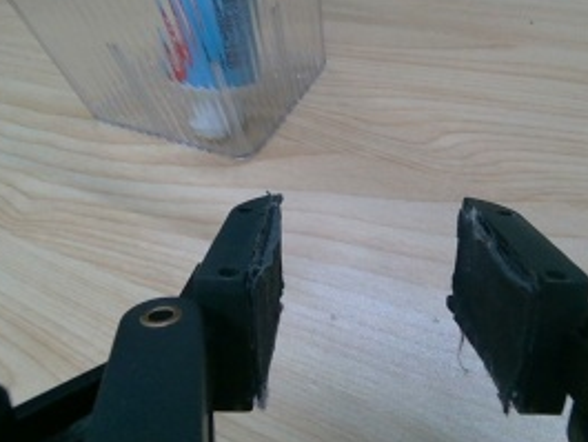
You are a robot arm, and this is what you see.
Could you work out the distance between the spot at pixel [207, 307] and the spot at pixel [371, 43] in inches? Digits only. 8.4
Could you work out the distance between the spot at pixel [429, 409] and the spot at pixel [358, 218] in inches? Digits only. 2.9
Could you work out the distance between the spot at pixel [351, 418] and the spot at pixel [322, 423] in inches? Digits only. 0.3
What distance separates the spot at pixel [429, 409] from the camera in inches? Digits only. 5.4
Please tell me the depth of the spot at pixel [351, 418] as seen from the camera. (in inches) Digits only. 5.5
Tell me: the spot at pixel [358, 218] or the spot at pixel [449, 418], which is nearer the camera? spot at pixel [449, 418]
